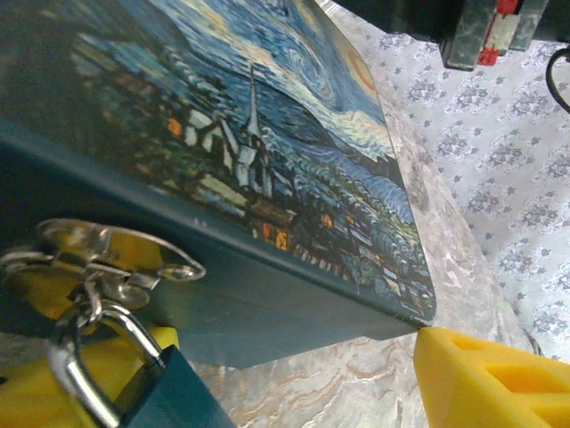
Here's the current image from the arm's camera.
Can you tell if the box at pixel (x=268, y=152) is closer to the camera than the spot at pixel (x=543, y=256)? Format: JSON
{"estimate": true}

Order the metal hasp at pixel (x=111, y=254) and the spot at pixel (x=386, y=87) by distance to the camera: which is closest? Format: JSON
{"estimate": "metal hasp at pixel (x=111, y=254)"}

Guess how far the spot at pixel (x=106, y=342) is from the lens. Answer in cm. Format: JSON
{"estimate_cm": 8.1}

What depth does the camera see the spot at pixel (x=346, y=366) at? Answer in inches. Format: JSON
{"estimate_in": 7.2}

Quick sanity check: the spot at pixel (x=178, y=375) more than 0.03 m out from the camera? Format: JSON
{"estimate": true}

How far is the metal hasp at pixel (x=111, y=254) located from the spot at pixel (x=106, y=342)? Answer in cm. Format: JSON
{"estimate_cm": 3.5}

